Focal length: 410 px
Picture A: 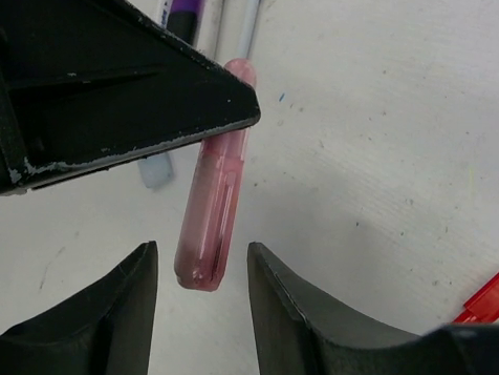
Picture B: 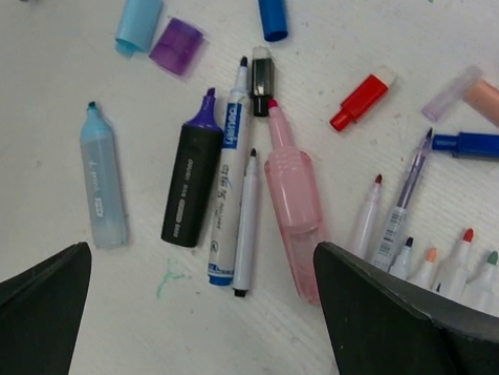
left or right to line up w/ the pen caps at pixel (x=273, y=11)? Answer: Right.
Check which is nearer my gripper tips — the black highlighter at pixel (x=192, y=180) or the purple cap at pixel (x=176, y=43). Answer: The black highlighter.
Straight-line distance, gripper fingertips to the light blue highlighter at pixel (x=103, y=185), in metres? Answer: Roughly 0.143 m.
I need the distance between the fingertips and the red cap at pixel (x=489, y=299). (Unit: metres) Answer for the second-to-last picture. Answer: Roughly 0.140 m.
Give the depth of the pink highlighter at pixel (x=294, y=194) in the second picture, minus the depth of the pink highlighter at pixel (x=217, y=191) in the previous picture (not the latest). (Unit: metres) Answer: 0.085 m.
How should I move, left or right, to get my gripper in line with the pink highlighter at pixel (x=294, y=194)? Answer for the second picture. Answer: Right.
